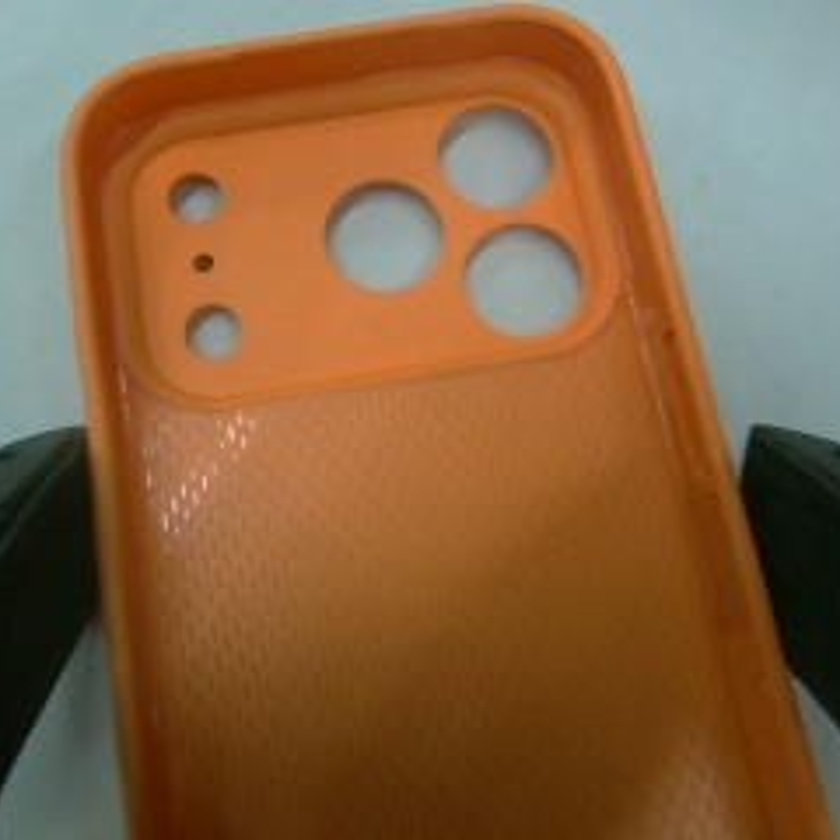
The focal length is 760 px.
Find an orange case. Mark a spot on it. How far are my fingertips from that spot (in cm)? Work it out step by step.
Where the fingertips would meet: at (405, 471), depth ≈ 11.4 cm
Orange case: at (446, 642), depth ≈ 8.7 cm
Forward = object depth − fingertip depth = 8.7 − 11.4 = -2.7 cm
Right of the fingertips ≈ 0.2 cm
Down from the fingertips ≈ 1.8 cm
Total distance = √(forward² + right² + down²) = √((-2.7)² + 0.2² + 1.8²) = 3.3 cm
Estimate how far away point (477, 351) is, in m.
0.094
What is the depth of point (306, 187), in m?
0.099
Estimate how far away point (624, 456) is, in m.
0.090
